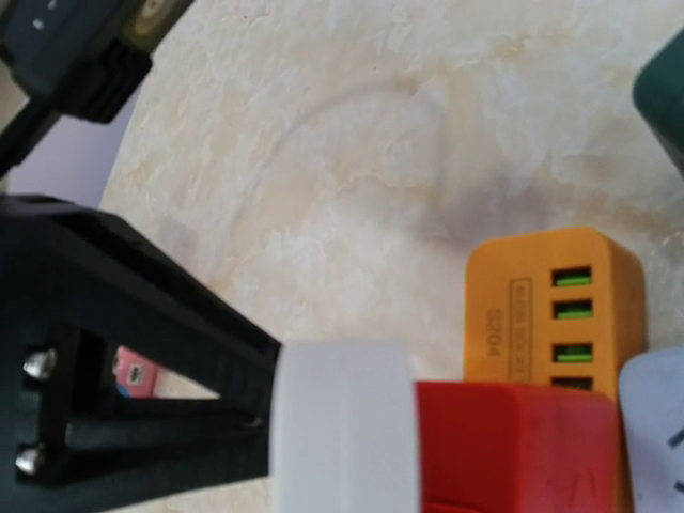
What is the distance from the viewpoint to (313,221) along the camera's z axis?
0.934ft

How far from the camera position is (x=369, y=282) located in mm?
247

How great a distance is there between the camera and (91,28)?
9.8 centimetres

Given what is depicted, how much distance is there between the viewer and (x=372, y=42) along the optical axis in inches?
11.12

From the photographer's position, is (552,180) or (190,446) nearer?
(190,446)

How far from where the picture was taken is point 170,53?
1.641 ft

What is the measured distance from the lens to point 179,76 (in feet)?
1.536

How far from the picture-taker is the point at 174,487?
110 millimetres

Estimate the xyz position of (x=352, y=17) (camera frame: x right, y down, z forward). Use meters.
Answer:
(0.009, -0.138, 0.300)

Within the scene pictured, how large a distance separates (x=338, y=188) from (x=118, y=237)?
0.520 feet

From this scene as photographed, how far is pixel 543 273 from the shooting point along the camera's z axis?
15.3 cm

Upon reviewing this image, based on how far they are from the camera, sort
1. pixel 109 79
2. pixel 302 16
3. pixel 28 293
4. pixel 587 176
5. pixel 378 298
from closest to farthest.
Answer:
pixel 28 293, pixel 109 79, pixel 587 176, pixel 378 298, pixel 302 16

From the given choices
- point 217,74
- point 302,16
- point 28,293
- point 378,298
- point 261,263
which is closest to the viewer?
point 28,293

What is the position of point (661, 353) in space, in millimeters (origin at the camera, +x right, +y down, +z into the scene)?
(83, 25, 126)

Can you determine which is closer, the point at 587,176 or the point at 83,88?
the point at 83,88

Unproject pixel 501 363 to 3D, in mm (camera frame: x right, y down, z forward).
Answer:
(49, 32, 157)

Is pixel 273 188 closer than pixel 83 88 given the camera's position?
No

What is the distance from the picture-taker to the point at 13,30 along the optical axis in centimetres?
9.6

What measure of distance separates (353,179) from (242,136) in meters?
0.123

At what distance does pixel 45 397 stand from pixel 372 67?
0.232m

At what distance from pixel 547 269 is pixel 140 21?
12.6 centimetres

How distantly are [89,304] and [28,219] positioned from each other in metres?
0.021

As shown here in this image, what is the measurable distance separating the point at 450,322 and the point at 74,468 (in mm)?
147
